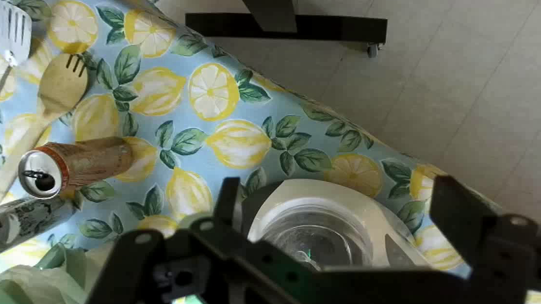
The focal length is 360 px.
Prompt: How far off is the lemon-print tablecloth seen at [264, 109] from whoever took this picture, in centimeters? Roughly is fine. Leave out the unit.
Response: 50

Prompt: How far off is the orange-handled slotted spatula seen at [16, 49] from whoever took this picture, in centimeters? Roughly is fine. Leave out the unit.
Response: 51

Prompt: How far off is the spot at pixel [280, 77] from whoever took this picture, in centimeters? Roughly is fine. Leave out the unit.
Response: 127

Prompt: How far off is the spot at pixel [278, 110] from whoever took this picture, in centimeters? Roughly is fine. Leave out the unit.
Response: 50

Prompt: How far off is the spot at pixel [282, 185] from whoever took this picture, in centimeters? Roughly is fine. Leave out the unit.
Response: 49

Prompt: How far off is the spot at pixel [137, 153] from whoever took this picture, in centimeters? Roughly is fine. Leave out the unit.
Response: 53

